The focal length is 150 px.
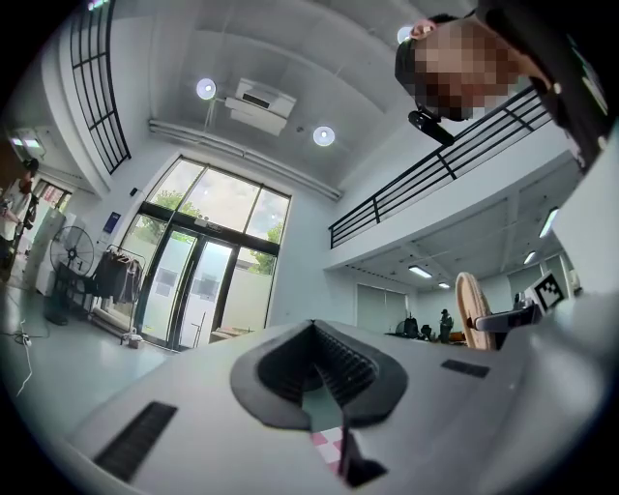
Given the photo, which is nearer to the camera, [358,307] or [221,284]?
[221,284]

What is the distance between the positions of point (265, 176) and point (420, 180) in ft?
12.075

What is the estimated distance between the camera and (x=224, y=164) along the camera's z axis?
334.0 centimetres

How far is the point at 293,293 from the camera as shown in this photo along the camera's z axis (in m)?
3.115

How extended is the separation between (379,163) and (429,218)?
7.348 ft

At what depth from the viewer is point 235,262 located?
2960mm

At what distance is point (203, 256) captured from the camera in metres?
2.670

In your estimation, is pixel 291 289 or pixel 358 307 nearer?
pixel 291 289

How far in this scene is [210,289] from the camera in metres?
2.535

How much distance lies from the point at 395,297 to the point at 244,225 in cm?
562.3

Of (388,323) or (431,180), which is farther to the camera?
(388,323)

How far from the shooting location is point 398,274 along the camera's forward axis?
4246mm

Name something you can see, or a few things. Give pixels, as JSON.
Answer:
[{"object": "lid", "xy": [471, 310]}]

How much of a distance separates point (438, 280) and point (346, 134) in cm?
591.6

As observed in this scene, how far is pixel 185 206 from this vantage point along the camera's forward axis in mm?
2719

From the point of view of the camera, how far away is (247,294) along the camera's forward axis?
9.401 feet

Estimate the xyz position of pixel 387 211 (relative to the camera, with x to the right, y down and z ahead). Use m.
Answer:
(1.469, -0.720, 2.532)

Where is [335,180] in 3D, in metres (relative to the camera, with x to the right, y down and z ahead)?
(0.826, -2.248, 4.460)
